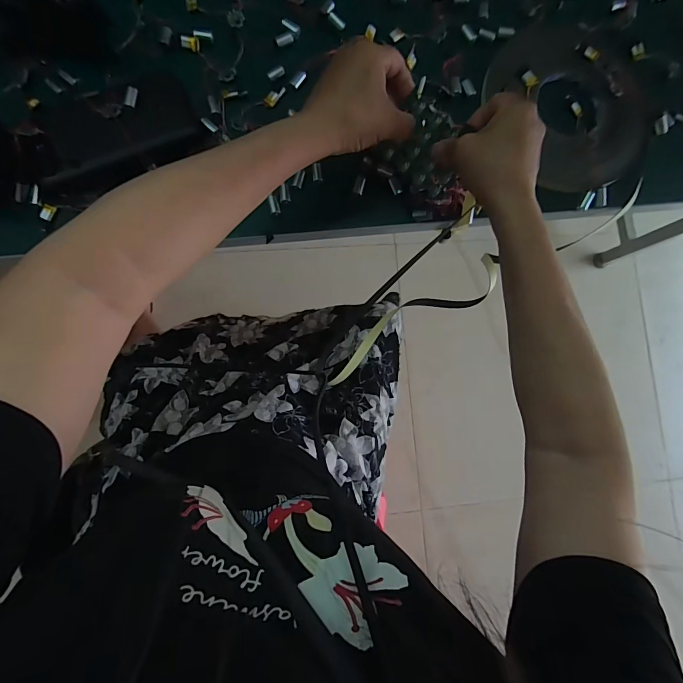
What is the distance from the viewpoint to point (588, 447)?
26.5 centimetres

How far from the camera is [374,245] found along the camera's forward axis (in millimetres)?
1102

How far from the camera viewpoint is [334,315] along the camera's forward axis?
71.6 centimetres

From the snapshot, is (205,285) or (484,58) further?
(205,285)

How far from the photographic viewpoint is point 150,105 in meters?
0.358

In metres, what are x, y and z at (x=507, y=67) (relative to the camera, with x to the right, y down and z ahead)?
(0.183, -0.303, 0.419)

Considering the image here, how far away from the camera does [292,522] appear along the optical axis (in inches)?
9.98

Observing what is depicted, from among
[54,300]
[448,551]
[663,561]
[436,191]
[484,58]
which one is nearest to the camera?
[54,300]

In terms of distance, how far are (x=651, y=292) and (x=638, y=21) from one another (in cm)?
97.3

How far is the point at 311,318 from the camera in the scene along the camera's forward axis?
74.1 cm

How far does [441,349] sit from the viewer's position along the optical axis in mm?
1059

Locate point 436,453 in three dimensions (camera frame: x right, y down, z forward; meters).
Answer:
(0.267, 0.316, 1.069)

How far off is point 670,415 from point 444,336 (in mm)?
747

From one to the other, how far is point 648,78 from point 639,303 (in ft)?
3.155

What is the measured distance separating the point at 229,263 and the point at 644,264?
1251mm

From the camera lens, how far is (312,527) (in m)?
0.248

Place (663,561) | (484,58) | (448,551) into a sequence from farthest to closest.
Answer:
(663,561) → (448,551) → (484,58)

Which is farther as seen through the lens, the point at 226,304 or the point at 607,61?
the point at 226,304

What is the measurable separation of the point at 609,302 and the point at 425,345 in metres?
0.629

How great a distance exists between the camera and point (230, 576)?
0.198m

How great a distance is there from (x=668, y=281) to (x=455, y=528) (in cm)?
97.9

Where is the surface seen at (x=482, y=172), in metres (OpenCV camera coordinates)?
(0.112, -0.134, 0.301)
